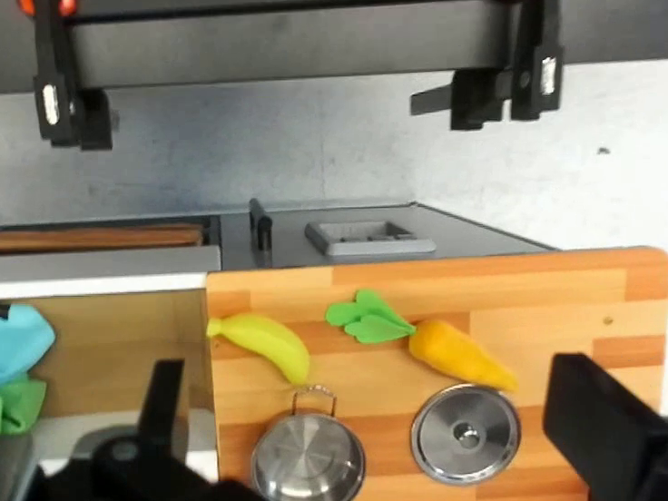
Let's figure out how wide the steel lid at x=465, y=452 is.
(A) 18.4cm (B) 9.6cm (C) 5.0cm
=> (B) 9.6cm
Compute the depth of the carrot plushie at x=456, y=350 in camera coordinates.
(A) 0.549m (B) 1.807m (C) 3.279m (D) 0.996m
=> (A) 0.549m
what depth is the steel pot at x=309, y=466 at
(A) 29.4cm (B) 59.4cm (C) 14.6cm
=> (B) 59.4cm
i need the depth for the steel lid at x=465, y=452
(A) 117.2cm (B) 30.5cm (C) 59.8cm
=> (C) 59.8cm
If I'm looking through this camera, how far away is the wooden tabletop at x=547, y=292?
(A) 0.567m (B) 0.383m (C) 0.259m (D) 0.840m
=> (A) 0.567m
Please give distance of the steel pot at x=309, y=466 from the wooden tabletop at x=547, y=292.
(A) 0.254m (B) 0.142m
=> (A) 0.254m
